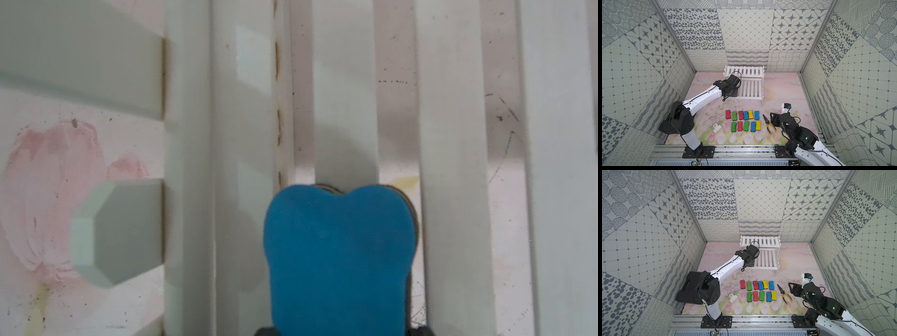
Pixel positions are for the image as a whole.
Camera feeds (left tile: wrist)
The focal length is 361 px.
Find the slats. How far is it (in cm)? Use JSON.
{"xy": [559, 165], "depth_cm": 10.2}
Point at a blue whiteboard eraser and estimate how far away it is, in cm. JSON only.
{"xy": [338, 275], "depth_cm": 8.7}
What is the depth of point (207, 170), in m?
0.108
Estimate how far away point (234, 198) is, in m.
0.110
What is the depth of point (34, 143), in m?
0.259
